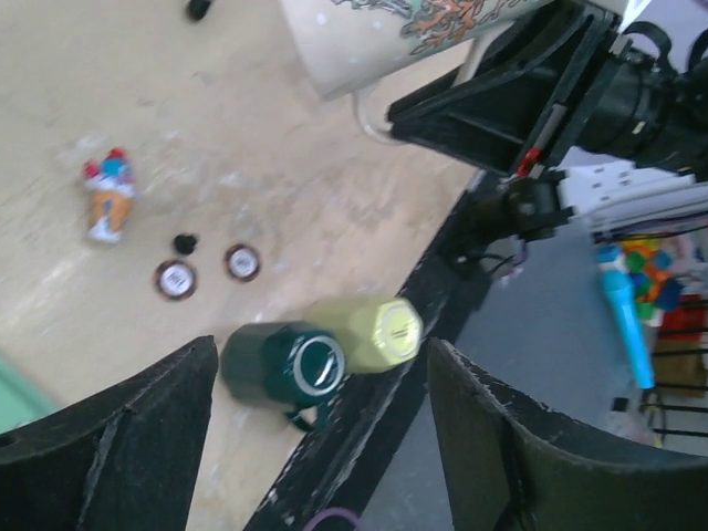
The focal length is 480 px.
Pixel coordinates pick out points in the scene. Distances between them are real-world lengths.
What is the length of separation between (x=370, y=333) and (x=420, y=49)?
262 mm

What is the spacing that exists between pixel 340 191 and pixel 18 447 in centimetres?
52.1

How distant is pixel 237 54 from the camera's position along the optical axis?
0.517 meters

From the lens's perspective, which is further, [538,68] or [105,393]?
[538,68]

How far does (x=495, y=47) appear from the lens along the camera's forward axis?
10.60 inches

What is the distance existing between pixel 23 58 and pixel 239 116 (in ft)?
0.635

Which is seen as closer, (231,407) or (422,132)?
(422,132)

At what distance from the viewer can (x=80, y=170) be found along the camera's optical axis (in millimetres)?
403

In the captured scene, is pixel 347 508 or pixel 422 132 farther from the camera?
pixel 347 508

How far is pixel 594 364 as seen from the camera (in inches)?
33.79

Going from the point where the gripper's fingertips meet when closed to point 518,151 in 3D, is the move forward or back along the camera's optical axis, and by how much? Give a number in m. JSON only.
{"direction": "forward", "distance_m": 0.138}

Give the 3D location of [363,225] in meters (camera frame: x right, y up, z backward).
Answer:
(0.011, 0.050, -0.590)

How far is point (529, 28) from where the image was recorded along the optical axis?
26.2cm

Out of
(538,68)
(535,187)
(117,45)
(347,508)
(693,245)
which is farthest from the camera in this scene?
(693,245)

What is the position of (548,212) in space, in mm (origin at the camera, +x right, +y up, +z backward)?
(243, 66, -597)

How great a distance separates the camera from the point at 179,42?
0.478m

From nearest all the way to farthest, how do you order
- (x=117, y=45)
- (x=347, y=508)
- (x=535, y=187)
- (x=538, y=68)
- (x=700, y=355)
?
(x=538, y=68)
(x=117, y=45)
(x=347, y=508)
(x=535, y=187)
(x=700, y=355)

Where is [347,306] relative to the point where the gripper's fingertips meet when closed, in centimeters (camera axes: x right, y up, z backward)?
(0.4, -1.6, -32.3)

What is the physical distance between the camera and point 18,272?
1.195ft

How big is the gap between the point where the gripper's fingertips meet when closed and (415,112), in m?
0.179

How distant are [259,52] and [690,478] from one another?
22.62 inches

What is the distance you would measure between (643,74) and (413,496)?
489 mm

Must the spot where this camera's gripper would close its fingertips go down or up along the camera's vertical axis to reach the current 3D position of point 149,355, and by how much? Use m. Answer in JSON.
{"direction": "down", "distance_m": 0.054}

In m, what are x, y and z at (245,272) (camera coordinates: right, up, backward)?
(-0.111, -0.007, -0.481)

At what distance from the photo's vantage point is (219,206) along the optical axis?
477 mm

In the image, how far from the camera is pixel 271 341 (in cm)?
39.6

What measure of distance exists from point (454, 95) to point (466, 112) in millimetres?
13
